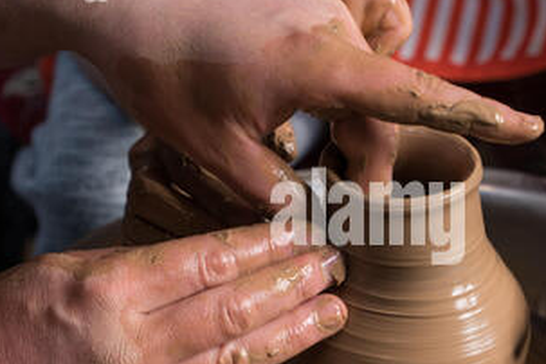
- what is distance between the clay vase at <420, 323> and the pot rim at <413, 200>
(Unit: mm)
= 60
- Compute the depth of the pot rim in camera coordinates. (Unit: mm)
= 617
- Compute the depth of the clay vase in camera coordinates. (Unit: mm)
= 646
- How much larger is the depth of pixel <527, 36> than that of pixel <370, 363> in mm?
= 291
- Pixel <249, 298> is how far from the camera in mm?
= 631
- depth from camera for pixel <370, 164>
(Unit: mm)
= 649
